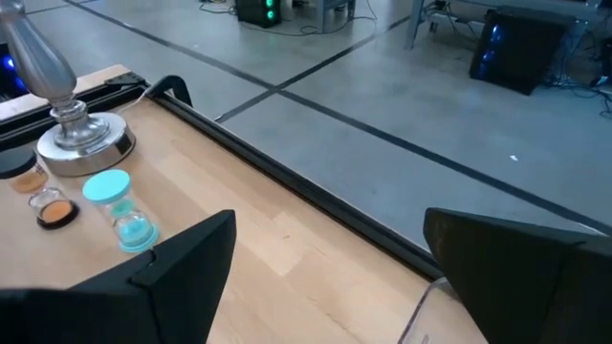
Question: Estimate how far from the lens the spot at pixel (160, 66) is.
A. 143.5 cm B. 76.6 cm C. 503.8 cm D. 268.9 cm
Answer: D

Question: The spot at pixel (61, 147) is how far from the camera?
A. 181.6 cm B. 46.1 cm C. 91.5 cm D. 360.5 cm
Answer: B

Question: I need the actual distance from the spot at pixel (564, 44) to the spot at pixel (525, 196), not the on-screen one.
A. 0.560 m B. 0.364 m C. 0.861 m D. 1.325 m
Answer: D

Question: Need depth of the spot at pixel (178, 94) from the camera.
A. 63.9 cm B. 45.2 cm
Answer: A

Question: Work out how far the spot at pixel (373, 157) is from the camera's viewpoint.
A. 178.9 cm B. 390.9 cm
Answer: A

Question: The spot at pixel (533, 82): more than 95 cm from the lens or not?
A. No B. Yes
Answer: B

